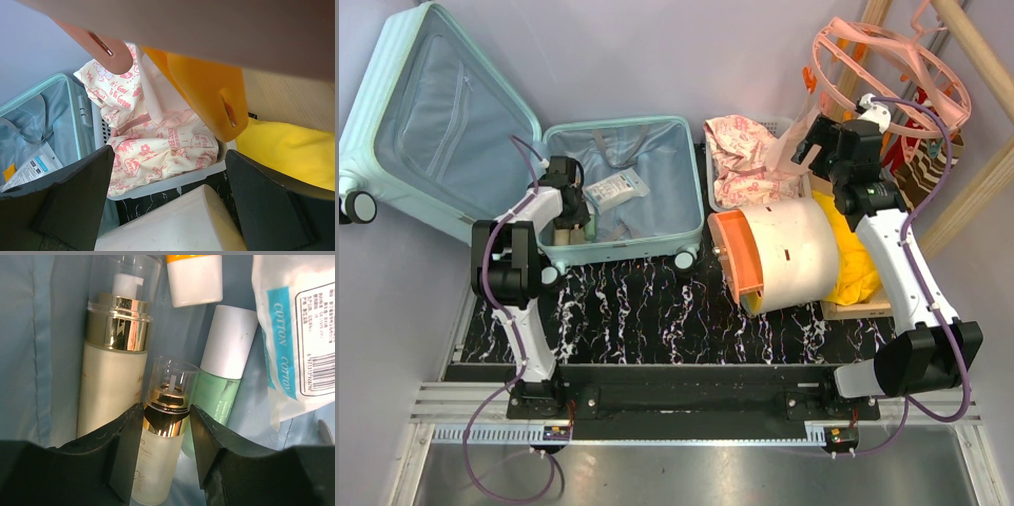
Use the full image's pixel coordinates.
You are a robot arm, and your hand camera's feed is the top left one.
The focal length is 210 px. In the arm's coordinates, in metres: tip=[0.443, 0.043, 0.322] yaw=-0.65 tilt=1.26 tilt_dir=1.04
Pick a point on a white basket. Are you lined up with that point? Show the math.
White basket: pixel (173, 175)
Going straight down, the gripper lands at: (223, 187)
Offset right in the picture ≈ -0.073 m
Offset up in the picture ≈ 0.016 m
Picture right, in the arm's axes = (cos(yaw), sin(yaw)) = (cos(-0.65), sin(-0.65)) = (0.796, -0.605)
Picture up, in the arm's axes = (-sin(yaw), cos(yaw)) = (0.605, 0.796)
Move = offset right × picture right + offset up × picture up = -0.073 × (0.796, -0.605) + 0.016 × (0.605, 0.796) = (-0.048, 0.057) m
Target = tip + move = (0.443, 0.043) + (-0.048, 0.057) = (0.395, 0.100) m
Length of the move = √((-0.048)² + 0.057²) = 0.075 m
Lined up (within 0.02 m)? 0.075 ≥ 0.02, so no
